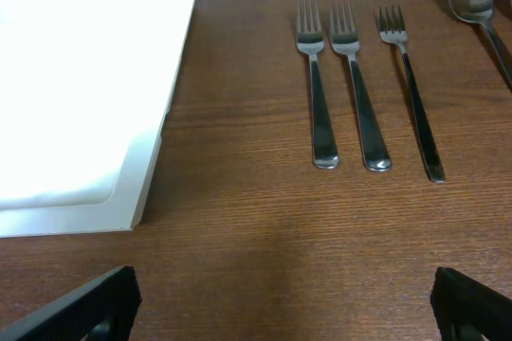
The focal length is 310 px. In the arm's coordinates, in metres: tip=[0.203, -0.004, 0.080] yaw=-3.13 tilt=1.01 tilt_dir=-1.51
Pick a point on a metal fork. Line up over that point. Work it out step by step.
Metal fork: pixel (310, 42)
Where the gripper would land: (295, 320)
Offset right in the image ≈ 0.020 m
Offset up in the image ≈ 0.243 m
Image right, in the arm's axes = (cos(yaw), sin(yaw)) = (cos(-3.13), sin(-3.13)) = (-1.000, -0.012)
Image up, in the arm's axes = (-sin(yaw), cos(yaw)) = (0.012, -1.000)
Move = offset right * image right + offset up * image up = 0.020 * (-1.000, -0.012) + 0.243 * (0.012, -1.000) = (-0.017, -0.243) m
Goal = tip + move = (0.203, -0.004) + (-0.017, -0.243) = (0.186, -0.247) m
Length of the move = sqrt((-0.017)^2 + (-0.243)^2) = 0.244 m
Lined up already (within 0.02 m)? 0.244 >= 0.02, so no
